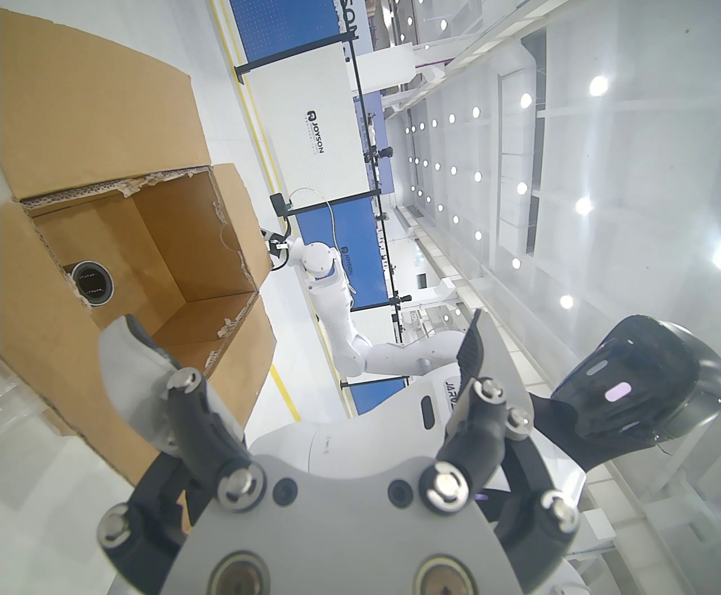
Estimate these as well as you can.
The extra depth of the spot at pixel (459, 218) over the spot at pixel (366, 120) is 4.63 m.
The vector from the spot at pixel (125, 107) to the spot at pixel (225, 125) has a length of 2.36 m.
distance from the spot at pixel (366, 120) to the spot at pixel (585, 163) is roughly 3.71 m
